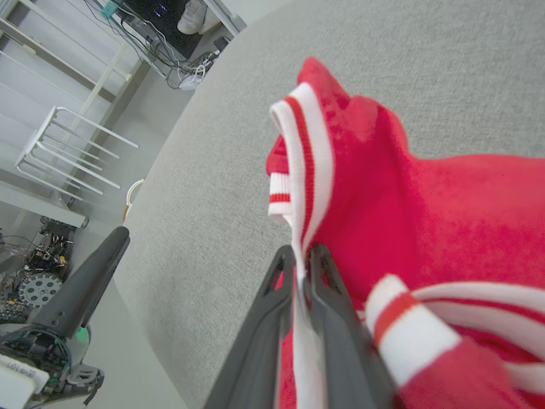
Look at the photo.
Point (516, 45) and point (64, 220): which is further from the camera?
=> point (64, 220)
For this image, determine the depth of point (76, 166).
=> 219 cm
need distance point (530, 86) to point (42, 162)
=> 264 cm
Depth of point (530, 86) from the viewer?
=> 13 cm
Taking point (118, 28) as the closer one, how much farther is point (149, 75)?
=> 81 cm
